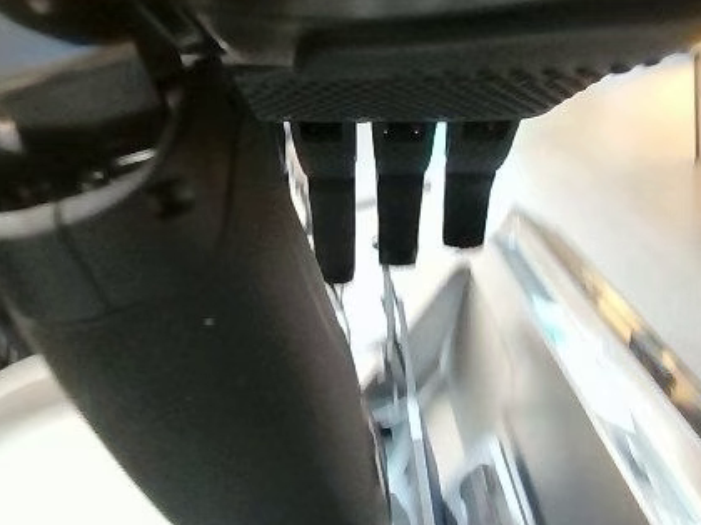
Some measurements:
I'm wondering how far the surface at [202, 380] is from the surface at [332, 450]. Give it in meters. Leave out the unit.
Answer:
0.027
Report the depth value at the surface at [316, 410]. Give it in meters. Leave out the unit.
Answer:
0.072
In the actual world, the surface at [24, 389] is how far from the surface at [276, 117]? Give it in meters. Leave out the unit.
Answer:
0.222
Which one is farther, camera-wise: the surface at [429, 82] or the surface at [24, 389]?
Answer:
surface at [24, 389]
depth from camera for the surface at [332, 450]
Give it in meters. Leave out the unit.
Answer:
0.077
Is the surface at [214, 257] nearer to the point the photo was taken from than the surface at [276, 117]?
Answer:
yep
